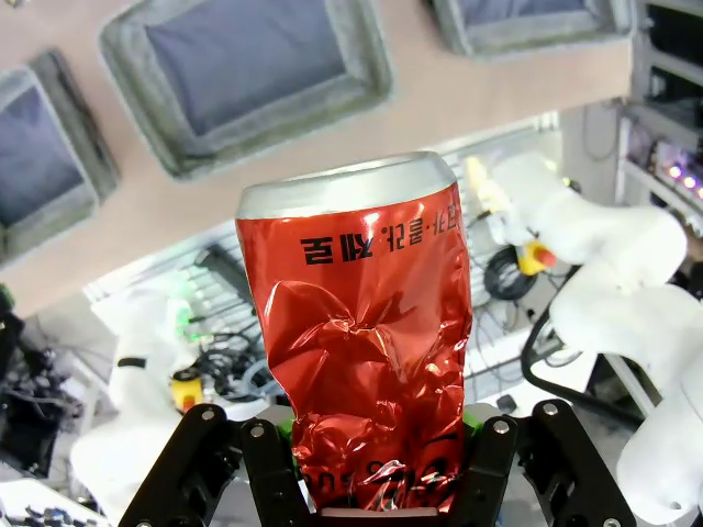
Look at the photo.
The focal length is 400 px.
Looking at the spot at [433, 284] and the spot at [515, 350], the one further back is the spot at [515, 350].
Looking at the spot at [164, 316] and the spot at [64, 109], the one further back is the spot at [164, 316].
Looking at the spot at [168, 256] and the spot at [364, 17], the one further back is the spot at [168, 256].
